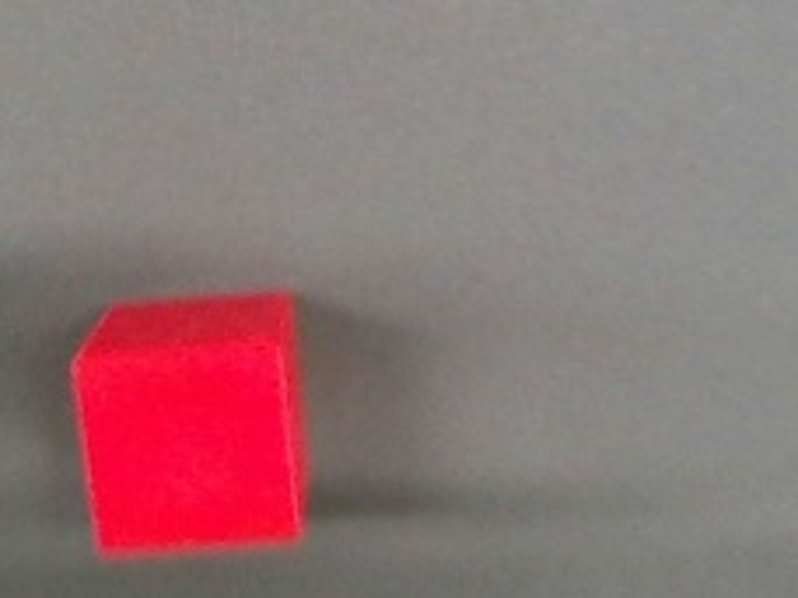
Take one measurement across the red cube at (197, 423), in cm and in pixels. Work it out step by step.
Real size ≈ 3.5 cm
Edge pixels: (82, 433), (301, 415)
Apparent size = √((301 − 82)² + (433 − 415)²) = 220 px
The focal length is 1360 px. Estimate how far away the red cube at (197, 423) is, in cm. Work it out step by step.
Depth = focal length × real size ÷ apparent size = 1360 × 3.5 ÷ 220 = 21.6 cm
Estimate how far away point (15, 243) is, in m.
0.256
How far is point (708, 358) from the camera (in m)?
0.257
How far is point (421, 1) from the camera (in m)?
0.246
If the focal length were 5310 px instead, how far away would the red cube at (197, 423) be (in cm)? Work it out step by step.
Depth = focal length × real size ÷ apparent size = 5310 × 3.5 ÷ 220 = 84.5 cm
